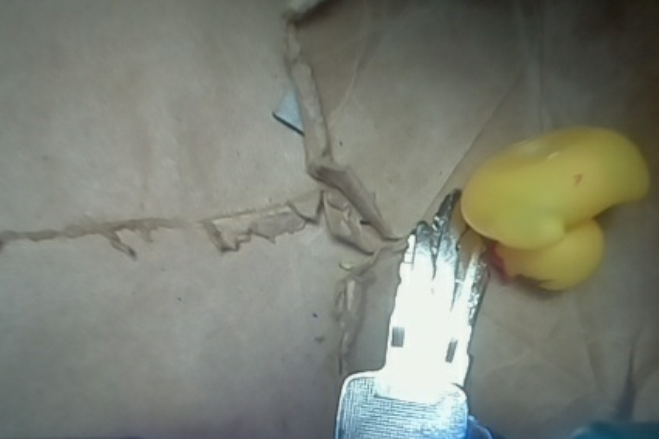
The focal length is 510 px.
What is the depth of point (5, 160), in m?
0.093
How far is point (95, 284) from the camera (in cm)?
9.6
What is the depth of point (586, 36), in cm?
10.3
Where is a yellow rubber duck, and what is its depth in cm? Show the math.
Pixel: (535, 196)
Edge pixels: (502, 269), (597, 127)
Apparent size = sqrt((597 - 502)^2 + (269 - 127)^2) = 171 px
Real size: about 3.2 cm
Depth = focal length * real size / apparent size = 510 * 3.2 / 171 = 9.5 cm
